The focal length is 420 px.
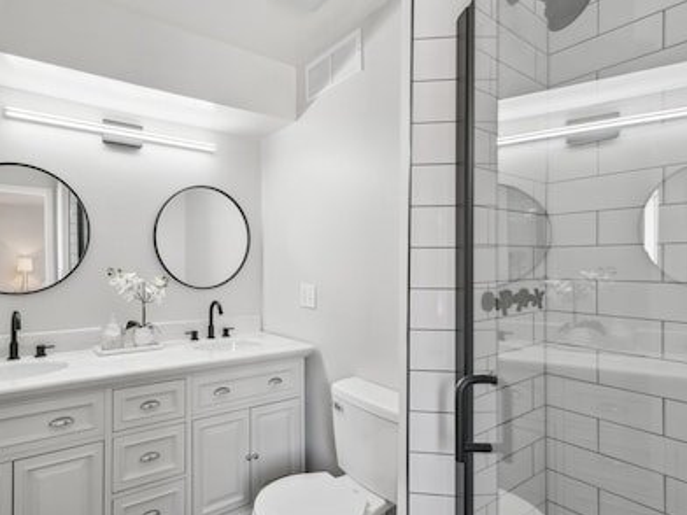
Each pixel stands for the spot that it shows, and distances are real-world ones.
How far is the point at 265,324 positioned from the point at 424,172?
168 cm

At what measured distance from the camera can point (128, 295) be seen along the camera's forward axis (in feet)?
6.45

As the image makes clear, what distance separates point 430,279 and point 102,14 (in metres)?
1.70

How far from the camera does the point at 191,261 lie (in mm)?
2282

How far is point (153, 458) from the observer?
1.59 metres

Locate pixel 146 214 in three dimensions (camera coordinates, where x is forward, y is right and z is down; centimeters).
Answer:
(212, -108, -23)

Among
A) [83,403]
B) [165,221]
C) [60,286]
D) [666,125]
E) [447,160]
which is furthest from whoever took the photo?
[165,221]

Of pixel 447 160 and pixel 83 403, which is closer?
pixel 447 160

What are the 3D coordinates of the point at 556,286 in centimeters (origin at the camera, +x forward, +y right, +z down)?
(84, 37, 5)

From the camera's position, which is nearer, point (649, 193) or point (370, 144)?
point (649, 193)

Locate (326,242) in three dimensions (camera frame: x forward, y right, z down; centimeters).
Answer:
(209, -10, -7)

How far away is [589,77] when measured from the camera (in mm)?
780

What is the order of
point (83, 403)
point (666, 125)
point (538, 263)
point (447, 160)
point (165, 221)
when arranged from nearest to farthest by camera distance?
point (666, 125), point (538, 263), point (447, 160), point (83, 403), point (165, 221)

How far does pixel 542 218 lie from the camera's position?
0.88m

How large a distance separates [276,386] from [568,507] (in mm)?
1403

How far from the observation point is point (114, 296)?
6.48 ft

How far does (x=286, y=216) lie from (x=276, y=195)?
0.18 metres

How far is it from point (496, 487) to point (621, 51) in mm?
881

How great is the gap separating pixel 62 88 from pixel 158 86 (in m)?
0.44

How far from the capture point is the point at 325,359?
6.84 feet

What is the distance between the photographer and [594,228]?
2.47 feet

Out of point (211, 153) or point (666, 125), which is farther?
point (211, 153)

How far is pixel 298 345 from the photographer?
7.01ft
